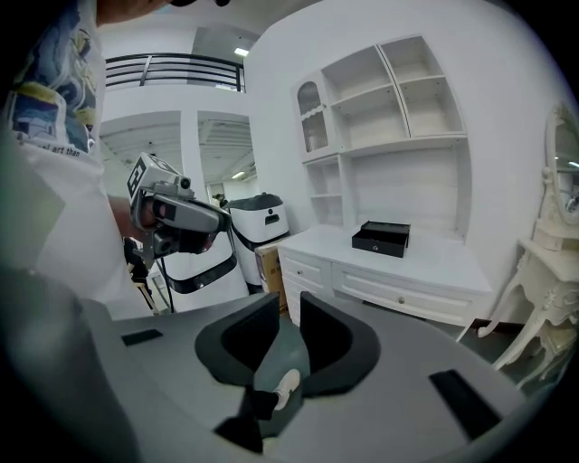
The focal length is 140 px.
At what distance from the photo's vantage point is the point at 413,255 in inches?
17.58

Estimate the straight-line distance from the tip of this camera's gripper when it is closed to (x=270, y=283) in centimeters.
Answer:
98.4

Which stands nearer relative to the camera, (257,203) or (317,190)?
(317,190)

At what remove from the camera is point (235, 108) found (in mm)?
1520

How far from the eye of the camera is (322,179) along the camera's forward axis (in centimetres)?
108.5

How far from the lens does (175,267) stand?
2.183ft

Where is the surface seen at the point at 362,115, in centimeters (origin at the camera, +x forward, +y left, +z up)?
(71.9, -50.1, 79.1)

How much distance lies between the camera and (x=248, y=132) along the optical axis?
8.439ft

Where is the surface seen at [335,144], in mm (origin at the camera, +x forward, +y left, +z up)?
(723, -271, 510)

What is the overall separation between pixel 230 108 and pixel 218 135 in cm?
114.4

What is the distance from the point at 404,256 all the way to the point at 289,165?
1.323 meters

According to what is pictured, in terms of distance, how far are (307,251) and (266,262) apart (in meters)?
0.401

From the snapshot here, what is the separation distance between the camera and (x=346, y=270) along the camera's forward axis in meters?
0.520

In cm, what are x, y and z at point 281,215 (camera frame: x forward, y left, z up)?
(135.9, 8.4, 13.3)

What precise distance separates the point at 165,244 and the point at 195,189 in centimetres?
165.5

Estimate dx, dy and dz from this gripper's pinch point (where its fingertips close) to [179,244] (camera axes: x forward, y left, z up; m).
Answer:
(0.078, 0.172, 0.028)

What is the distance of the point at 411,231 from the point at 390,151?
0.514 metres

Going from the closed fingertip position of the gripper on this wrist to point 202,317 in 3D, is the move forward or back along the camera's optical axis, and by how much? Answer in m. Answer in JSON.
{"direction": "back", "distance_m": 0.050}

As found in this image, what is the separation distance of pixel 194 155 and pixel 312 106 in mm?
1444

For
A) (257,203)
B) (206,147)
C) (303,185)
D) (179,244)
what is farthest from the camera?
(206,147)

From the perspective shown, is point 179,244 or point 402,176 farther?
point 402,176

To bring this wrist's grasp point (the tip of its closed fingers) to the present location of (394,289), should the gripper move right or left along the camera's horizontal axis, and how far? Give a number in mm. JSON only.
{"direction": "right", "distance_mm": 375}

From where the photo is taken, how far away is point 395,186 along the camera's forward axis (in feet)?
2.426

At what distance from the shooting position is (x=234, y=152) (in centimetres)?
352.5

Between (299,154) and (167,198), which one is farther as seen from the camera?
(299,154)

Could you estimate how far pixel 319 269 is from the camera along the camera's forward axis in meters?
0.633

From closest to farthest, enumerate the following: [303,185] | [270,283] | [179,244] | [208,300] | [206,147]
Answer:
[179,244], [208,300], [270,283], [303,185], [206,147]
